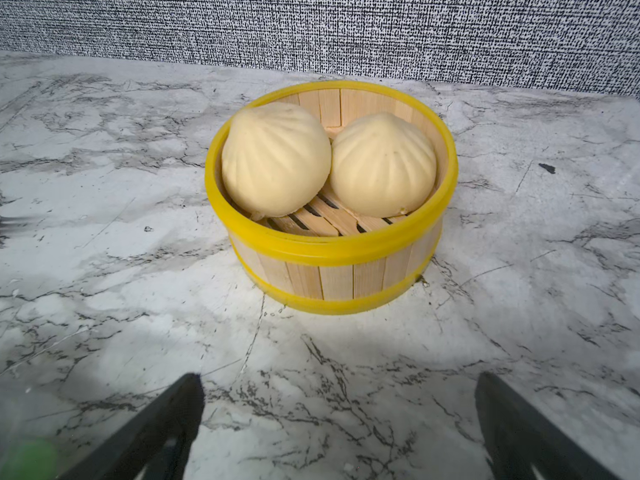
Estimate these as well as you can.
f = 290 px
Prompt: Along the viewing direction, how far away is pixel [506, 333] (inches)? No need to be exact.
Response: ~7 inches.

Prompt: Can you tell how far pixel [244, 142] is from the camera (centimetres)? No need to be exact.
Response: ~17 centimetres.

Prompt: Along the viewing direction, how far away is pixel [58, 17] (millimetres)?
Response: ~494 millimetres.

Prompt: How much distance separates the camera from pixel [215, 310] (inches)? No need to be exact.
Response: ~8 inches.

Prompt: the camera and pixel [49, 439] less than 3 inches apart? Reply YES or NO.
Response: NO.

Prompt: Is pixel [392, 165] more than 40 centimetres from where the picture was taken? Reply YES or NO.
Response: NO.

